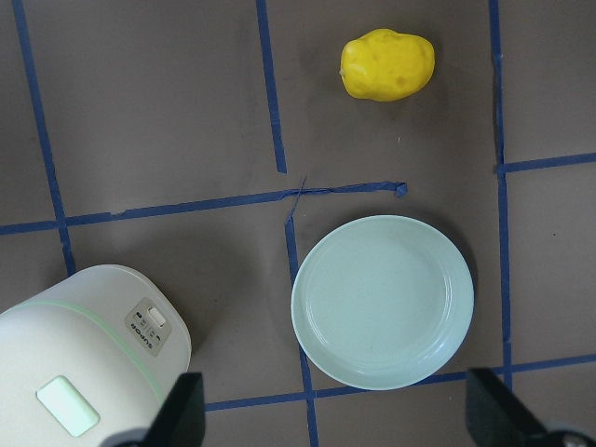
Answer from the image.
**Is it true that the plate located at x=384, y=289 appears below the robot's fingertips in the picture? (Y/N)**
N.

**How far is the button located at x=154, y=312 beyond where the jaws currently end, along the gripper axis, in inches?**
Roughly 9.5 in ahead of the tips.

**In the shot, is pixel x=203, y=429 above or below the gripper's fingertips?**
Pixel x=203, y=429 appears below the gripper's fingertips in the shot.

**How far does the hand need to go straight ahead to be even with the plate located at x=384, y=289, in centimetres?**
31.1 cm along the approach axis.

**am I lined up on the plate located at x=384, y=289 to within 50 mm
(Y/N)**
N

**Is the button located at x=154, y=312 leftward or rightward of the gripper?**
Left for the button located at x=154, y=312.

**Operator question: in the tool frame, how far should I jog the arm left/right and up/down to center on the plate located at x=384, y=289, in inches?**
The sideways and vertical offset from the gripper's axis to the plate located at x=384, y=289 is 3.1 in right and 1.7 in down.

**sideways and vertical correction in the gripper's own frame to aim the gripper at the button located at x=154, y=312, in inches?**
The gripper should go 5.9 in left and 1.9 in down.

